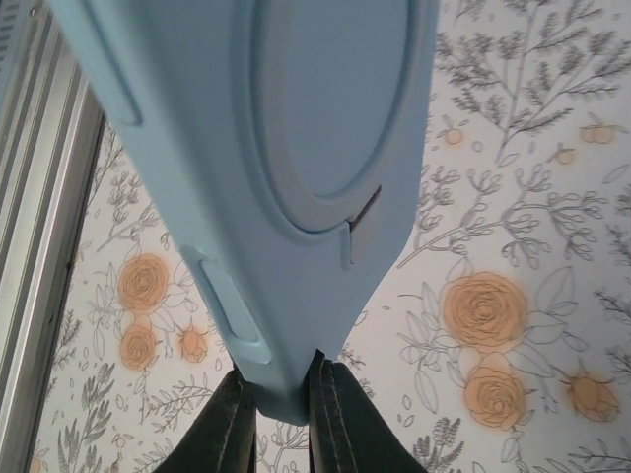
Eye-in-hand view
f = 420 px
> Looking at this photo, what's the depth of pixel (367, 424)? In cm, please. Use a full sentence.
The depth of pixel (367, 424) is 6.7 cm.
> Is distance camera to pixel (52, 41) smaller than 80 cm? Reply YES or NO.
YES
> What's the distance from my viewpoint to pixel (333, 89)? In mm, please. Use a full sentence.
Pixel (333, 89) appears at a camera distance of 76 mm.
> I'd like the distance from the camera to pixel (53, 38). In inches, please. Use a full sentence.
Measured from the camera, pixel (53, 38) is 13.7 in away.
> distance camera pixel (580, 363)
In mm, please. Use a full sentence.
From the viewpoint of this photo, pixel (580, 363) is 202 mm away.
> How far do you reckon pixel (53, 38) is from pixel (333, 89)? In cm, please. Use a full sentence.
Between pixel (53, 38) and pixel (333, 89), the distance is 38.4 cm.
